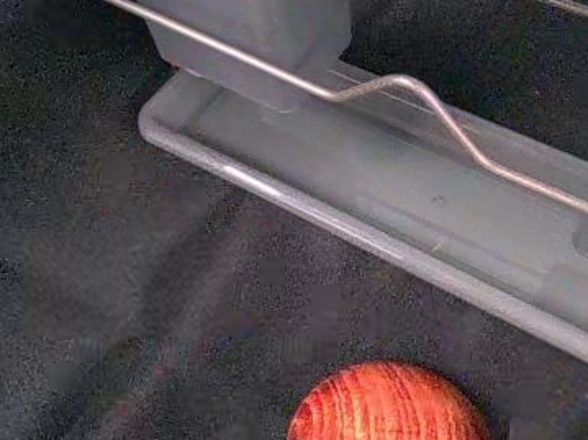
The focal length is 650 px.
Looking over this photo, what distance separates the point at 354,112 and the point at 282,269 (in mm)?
70

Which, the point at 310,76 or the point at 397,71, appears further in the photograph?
the point at 397,71

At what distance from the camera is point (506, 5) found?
11.36 inches

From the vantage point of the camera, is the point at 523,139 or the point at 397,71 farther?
the point at 397,71

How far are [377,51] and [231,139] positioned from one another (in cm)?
8.1

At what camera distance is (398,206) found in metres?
0.235

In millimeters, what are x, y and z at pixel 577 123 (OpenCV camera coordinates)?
(117, -40, 259)

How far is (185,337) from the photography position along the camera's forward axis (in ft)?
0.753

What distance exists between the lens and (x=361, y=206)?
0.235 meters

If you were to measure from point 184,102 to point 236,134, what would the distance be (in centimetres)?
2.5

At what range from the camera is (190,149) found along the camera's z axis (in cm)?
24.5

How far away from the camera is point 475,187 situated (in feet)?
0.777

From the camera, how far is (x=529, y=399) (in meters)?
0.208

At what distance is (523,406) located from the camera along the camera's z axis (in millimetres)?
207

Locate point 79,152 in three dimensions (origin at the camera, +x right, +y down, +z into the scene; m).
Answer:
(-0.088, -0.028, 0.271)

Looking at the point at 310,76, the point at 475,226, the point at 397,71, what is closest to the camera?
the point at 310,76

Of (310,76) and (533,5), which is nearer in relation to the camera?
(310,76)

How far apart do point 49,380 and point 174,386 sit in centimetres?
4.3

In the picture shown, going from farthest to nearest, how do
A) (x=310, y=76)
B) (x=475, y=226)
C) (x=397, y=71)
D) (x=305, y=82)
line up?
(x=397, y=71), (x=475, y=226), (x=310, y=76), (x=305, y=82)

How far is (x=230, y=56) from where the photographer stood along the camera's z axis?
20.2 cm

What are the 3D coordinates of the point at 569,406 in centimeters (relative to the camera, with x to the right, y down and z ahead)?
(9.0, 6.1, 20.5)

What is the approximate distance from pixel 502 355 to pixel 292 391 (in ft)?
0.235
